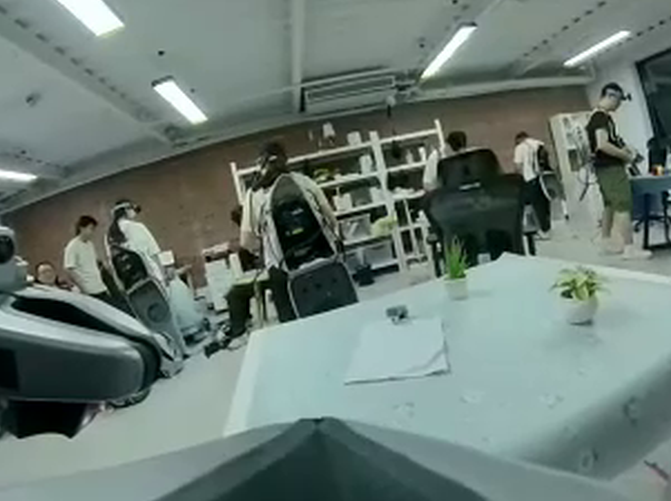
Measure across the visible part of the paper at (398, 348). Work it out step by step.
Real span ~ 15.2 cm
Opposite edges: (352, 353), (443, 344)
Apparent span = sqrt((443 - 352)**2 + (353 - 344)**2) = 91 px
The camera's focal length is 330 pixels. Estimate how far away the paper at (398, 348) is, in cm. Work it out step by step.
Distance = focal length * real span / apparent span = 330 * 15.2 / 91 = 55.1 cm
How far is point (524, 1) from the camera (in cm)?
287.8
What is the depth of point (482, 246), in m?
1.64
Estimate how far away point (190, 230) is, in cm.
502.3
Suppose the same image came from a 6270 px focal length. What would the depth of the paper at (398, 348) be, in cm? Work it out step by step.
Distance = focal length * real span / apparent span = 6270 * 15.2 / 91 = 1047.3 cm
